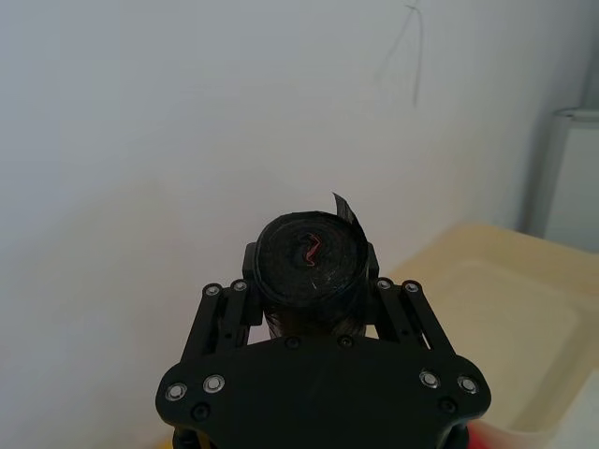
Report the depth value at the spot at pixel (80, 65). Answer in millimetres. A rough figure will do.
Approx. 217 mm.
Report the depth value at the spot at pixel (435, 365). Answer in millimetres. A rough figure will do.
Approx. 107 mm.
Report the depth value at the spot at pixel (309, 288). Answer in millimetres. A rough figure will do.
Approx. 147 mm.
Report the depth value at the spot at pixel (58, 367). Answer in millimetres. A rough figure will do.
Approx. 255 mm.
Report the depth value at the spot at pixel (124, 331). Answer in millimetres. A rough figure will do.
Approx. 284 mm.
